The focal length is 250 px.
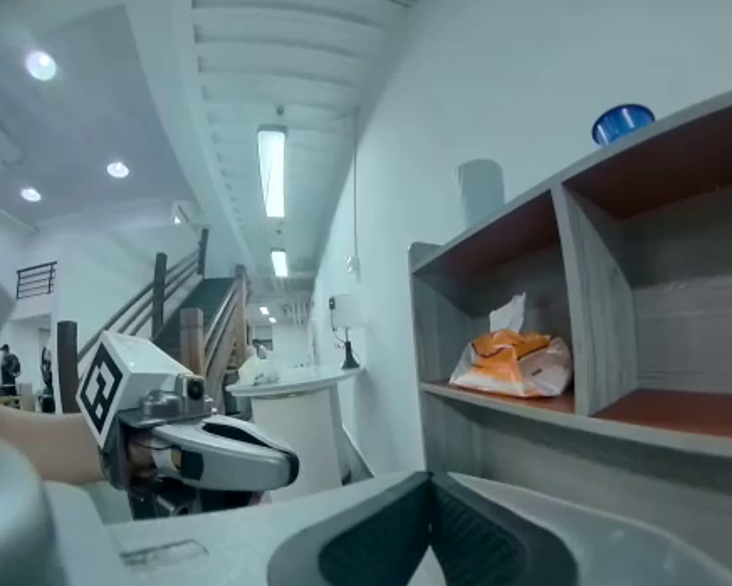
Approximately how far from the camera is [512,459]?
33.1 centimetres

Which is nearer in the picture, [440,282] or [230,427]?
[230,427]

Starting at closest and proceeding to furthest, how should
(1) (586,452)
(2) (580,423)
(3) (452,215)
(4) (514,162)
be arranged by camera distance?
(2) (580,423), (1) (586,452), (4) (514,162), (3) (452,215)

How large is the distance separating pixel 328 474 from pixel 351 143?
214.6cm

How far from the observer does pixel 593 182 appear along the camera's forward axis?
164mm

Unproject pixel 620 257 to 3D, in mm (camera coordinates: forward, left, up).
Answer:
(192, -268, 54)

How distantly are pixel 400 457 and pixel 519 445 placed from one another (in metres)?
0.707

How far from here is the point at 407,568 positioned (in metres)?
0.064

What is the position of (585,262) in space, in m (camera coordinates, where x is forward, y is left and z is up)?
(0.166, -0.180, 0.035)

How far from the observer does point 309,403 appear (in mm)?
859

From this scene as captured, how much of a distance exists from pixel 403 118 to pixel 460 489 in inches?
46.45

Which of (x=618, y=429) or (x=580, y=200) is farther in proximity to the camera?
(x=580, y=200)

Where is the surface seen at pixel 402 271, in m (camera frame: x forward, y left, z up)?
(0.890, -0.123, 0.078)

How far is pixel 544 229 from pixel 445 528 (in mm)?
325

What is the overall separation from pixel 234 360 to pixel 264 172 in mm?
2923

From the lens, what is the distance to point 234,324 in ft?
12.748

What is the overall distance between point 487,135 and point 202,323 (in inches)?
97.84

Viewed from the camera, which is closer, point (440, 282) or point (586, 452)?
point (586, 452)

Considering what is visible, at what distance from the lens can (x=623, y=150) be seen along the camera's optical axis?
0.394ft

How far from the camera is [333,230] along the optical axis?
8.577 feet

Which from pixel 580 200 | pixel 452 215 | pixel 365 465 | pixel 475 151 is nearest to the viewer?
pixel 580 200

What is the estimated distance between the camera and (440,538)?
7.3 cm

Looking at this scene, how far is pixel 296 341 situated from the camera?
469.2 centimetres
